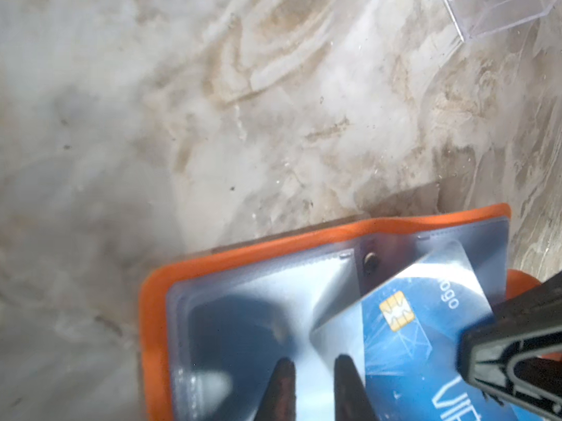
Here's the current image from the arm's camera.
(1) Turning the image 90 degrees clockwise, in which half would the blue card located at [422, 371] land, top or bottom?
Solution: bottom
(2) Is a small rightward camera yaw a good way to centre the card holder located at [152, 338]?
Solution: no
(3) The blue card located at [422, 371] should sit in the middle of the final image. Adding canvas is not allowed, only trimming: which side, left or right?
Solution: left
